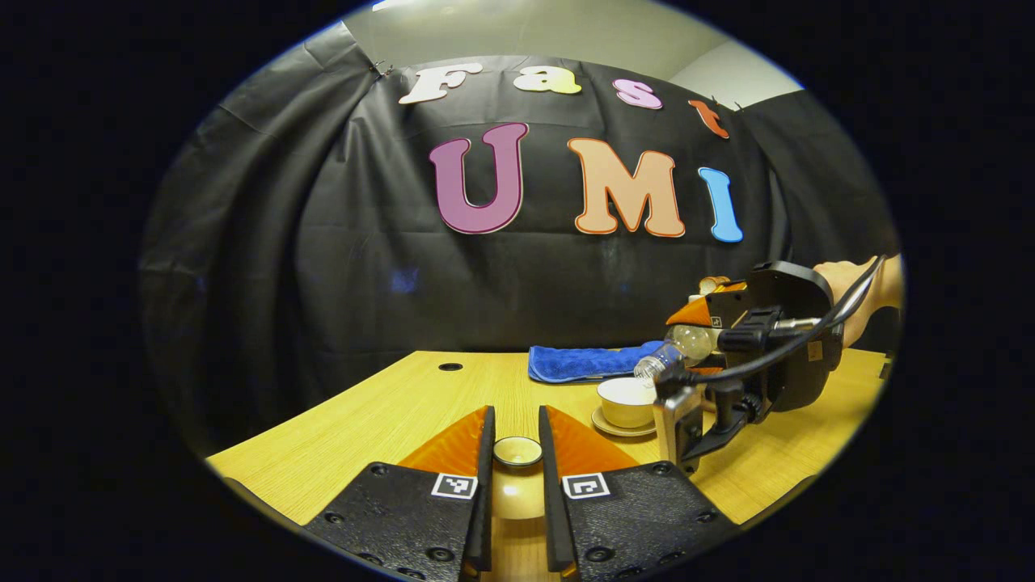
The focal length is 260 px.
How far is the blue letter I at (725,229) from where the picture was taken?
58.9 cm.
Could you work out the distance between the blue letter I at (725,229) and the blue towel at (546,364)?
69.8 cm.
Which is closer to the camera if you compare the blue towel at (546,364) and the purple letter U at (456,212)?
The blue towel.
